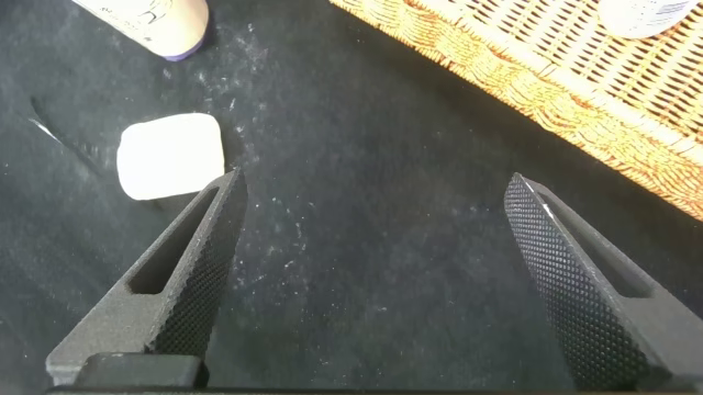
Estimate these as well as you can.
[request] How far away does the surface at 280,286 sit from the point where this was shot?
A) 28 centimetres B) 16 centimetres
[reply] A) 28 centimetres
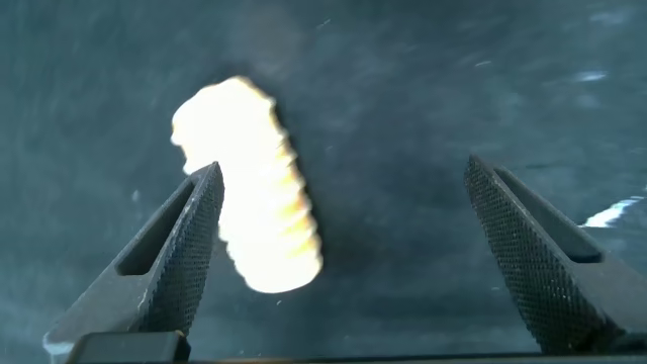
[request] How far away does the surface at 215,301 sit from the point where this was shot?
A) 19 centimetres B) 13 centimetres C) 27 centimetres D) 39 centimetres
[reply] C) 27 centimetres
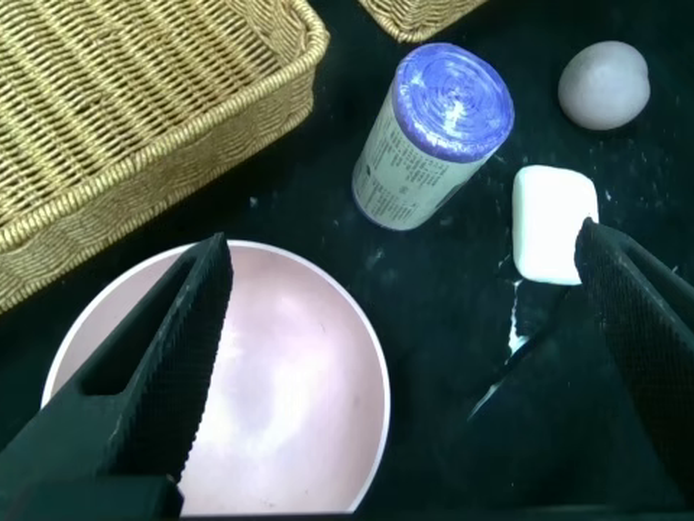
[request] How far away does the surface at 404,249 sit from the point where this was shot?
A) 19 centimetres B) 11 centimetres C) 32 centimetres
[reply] C) 32 centimetres
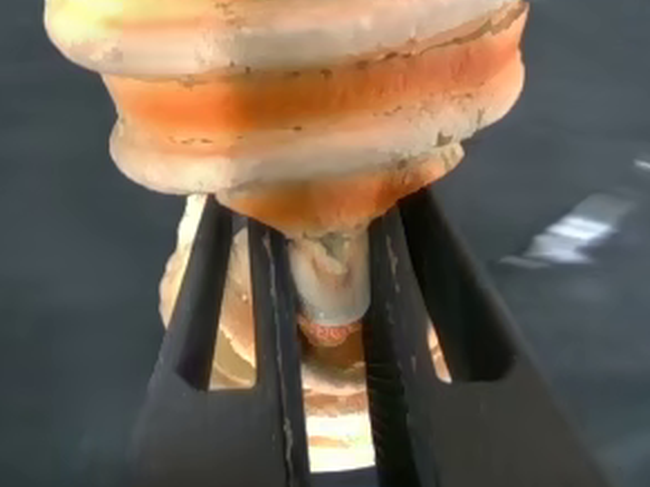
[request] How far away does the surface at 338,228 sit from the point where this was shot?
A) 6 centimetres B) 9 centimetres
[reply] B) 9 centimetres
